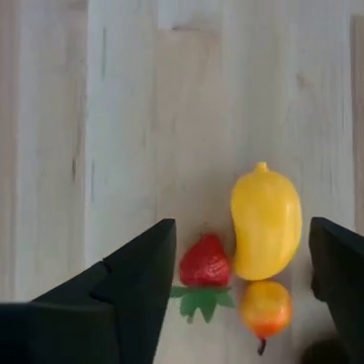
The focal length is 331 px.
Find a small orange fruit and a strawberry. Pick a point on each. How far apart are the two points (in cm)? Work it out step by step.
Small orange fruit: pixel (266, 305), depth ≈ 19.4 cm
Strawberry: pixel (205, 264), depth ≈ 19.2 cm
Offset across the image ≈ 4.4 cm
Depth offset = 19.4 − 19.2 = 0.2 cm
Distance = √(offset across the image² + depth offset²) = √(4.4² + 0.2²) = 4.4 cm
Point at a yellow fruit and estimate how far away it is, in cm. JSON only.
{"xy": [266, 222], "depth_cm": 18.4}
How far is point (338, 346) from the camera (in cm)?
21.3
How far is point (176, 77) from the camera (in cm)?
21.7
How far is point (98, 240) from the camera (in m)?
0.210
